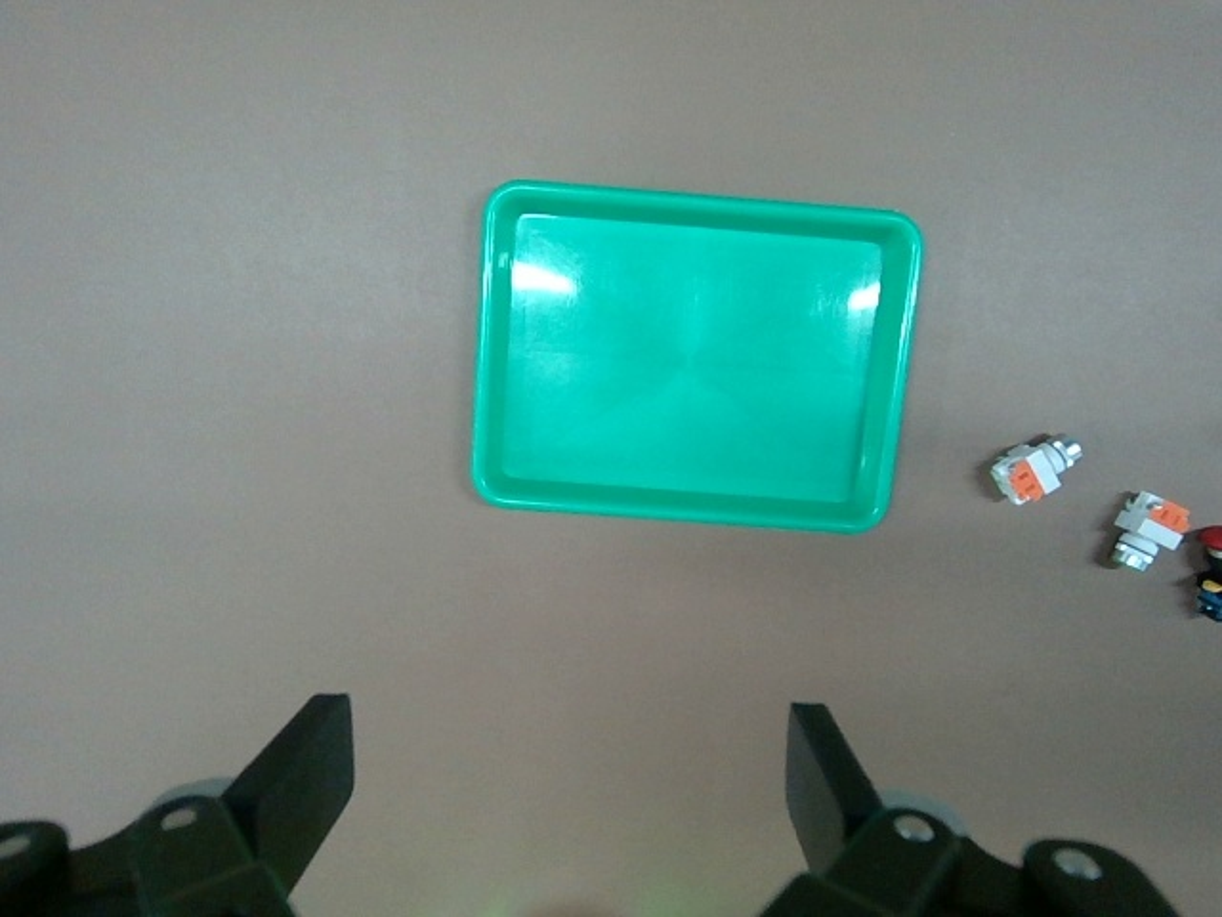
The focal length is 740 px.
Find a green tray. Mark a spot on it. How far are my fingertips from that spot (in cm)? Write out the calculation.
Where the fingertips would meet: at (570, 746), depth ≈ 16.4 cm
Green tray: at (694, 358), depth ≈ 60.1 cm
Ahead = object depth − fingertip depth = 60.1 − 16.4 = 43.7 cm
Right of the fingertips ≈ 7.3 cm
Down from the fingertips ≈ -15.0 cm
Total distance = √(ahead² + right² + down²) = √(43.7² + 7.3² + (-15.0)²) = 46.8 cm
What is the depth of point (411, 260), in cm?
58.6
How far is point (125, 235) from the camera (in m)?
0.579
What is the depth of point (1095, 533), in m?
0.632
